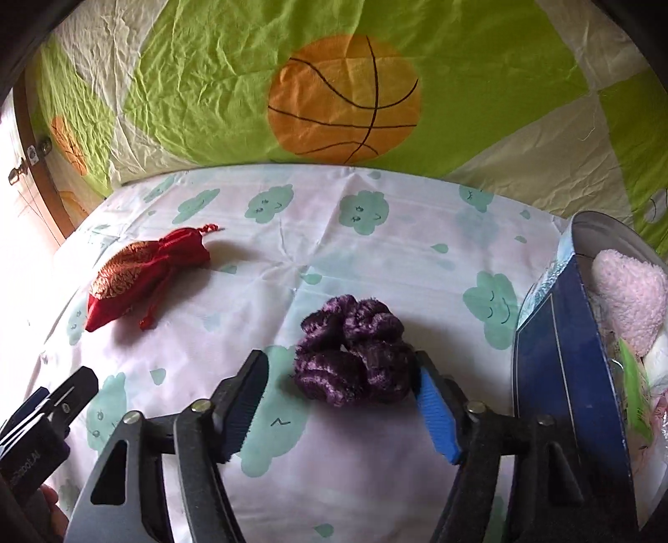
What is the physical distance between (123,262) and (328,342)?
0.17m

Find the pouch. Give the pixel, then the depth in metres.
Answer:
(141, 275), 0.145 metres

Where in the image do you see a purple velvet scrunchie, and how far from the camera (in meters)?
(350, 351), 0.108 meters

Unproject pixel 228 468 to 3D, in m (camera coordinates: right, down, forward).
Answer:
(-0.052, 0.086, 0.092)

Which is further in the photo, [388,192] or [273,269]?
[388,192]

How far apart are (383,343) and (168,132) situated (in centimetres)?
34.7

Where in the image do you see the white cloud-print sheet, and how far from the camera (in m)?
[375,459], 0.097 m

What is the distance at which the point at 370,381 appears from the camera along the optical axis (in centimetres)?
9.6

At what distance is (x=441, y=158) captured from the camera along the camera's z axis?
0.23m

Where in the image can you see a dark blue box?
(560, 355)

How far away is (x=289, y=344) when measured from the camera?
0.450 feet

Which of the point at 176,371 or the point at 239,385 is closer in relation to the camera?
the point at 239,385

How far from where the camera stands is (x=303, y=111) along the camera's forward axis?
202 millimetres

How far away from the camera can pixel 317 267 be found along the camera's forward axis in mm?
174

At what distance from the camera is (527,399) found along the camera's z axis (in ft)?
0.31

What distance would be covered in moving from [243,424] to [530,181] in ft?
1.10

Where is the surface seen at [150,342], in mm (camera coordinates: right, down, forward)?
(-126, 37, 137)

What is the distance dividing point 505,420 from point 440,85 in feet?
0.78

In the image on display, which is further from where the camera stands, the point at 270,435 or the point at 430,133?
the point at 430,133

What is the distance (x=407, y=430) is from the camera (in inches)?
4.15

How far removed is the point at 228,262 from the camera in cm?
18.0
